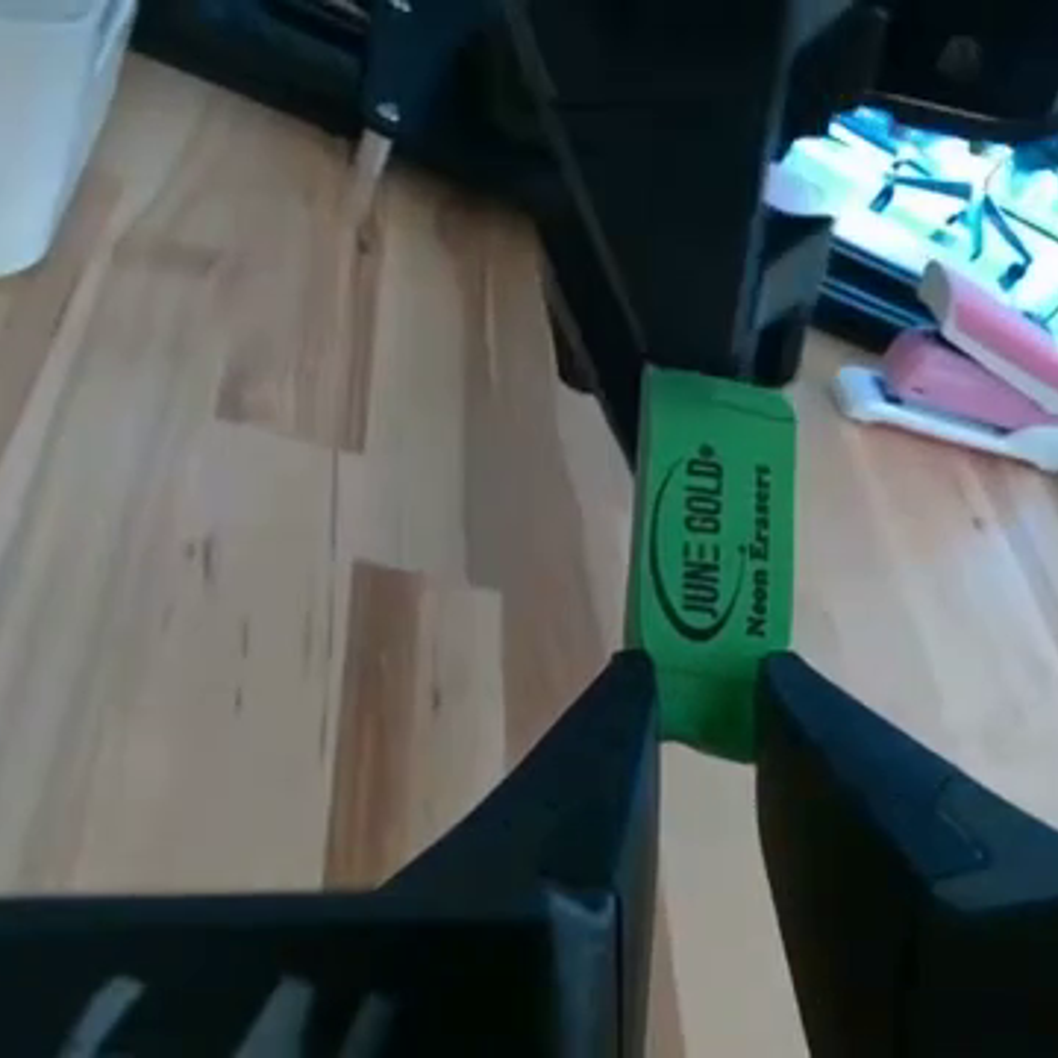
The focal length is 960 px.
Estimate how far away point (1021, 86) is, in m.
0.198
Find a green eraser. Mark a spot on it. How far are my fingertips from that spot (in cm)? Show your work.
Where the fingertips would meet: at (715, 692), depth ≈ 10.9 cm
Green eraser: at (712, 533), depth ≈ 11.9 cm
Forward = object depth − fingertip depth = 11.9 − 10.9 = 1.0 cm
Right of the fingertips ≈ 0.1 cm
Down from the fingertips ≈ -1.8 cm
Distance = √(forward² + right² + down²) = √(1.0² + 0.1² + (-1.8)²) = 2.1 cm
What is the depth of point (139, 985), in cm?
3.5
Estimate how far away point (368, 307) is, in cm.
33.7
